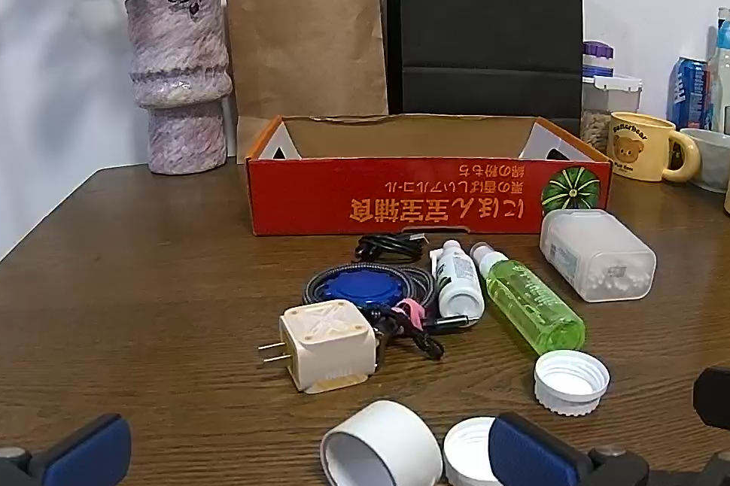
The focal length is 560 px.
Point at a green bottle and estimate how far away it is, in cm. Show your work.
Position in the image: (521, 295)
Endpoints: (506, 317), (542, 281)
Span in the image = √((542 - 506)² + (317 - 281)²) = 51 px
True span ≈ 3.1 cm
Distance from the camera = focal length · true span / span in the image = 560 · 3.1 / 51 = 34.0 cm
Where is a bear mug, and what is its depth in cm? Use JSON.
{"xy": [642, 138], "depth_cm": 61.9}
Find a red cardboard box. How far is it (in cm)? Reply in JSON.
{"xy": [320, 176], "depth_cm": 46.9}
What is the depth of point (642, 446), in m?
0.23
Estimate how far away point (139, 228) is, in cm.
54.4
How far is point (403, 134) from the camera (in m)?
0.67
